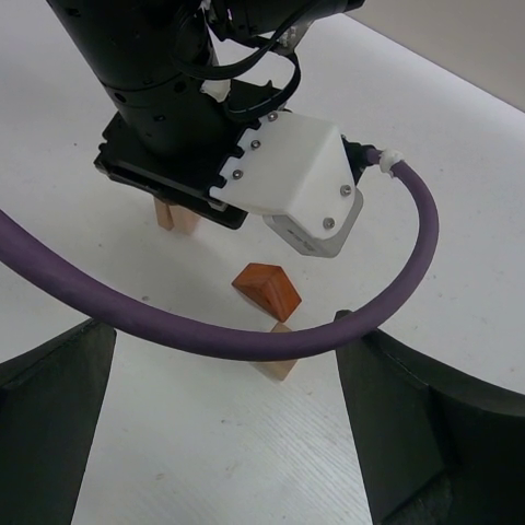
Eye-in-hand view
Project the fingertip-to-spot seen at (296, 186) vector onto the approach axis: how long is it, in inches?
3.0 inches.

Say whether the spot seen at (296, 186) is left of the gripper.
No.

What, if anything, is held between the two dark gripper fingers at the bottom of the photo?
Nothing.

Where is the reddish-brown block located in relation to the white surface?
The reddish-brown block is resting on the white surface.

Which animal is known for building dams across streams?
The beaver is known for building dams across streams.

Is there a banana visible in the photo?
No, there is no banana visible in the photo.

